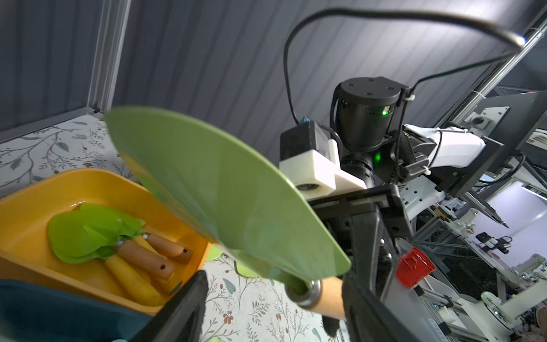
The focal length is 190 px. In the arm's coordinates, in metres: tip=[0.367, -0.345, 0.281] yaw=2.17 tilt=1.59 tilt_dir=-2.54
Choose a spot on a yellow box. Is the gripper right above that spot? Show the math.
Yellow box: pixel (132, 200)
Spot straight below the gripper: (273, 279)
Error right in the picture ≈ -0.169 m
Error up in the picture ≈ 0.232 m
Picture right, in the arm's axes = (cos(yaw), sin(yaw)) = (cos(2.17), sin(2.17)) = (-0.564, 0.826)
Picture up, in the arm's axes = (-sin(yaw), cos(yaw)) = (-0.826, -0.564)
Move = error right × picture right + error up × picture up = -0.169 × (-0.564, 0.826) + 0.232 × (-0.826, -0.564) = (-0.096, -0.270) m
Goal = tip + move = (0.367, -0.345) + (-0.096, -0.270) = (0.271, -0.615) m
Distance to move = √((-0.096)² + (-0.270)²) = 0.287 m
Lined up (within 0.02 m)? 0.287 ≥ 0.02, so no
